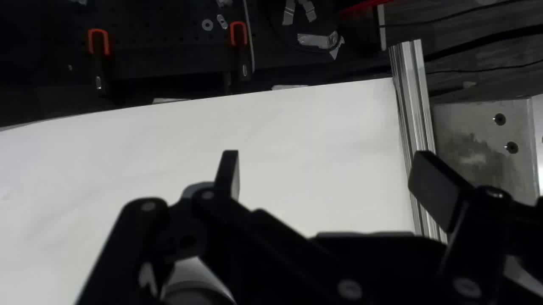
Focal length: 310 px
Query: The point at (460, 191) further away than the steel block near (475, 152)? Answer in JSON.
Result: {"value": false}
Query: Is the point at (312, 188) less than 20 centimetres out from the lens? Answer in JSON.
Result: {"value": false}
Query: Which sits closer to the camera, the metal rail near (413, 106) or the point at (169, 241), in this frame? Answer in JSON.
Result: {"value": "point at (169, 241)"}
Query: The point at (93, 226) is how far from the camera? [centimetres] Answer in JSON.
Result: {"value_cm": 47.9}
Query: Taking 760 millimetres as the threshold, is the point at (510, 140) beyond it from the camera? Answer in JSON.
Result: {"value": false}
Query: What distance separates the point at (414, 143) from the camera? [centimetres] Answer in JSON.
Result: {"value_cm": 56.0}
